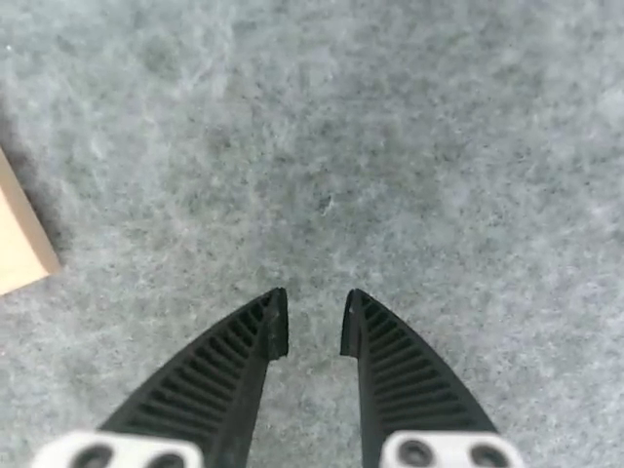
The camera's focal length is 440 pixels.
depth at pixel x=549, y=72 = 13.0 centimetres
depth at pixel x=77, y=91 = 12.5 centimetres
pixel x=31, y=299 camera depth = 13.5 centimetres
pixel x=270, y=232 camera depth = 13.4 centimetres
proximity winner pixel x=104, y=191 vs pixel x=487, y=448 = pixel x=487, y=448
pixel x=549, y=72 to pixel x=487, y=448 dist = 10.7 centimetres
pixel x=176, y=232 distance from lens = 13.3 centimetres
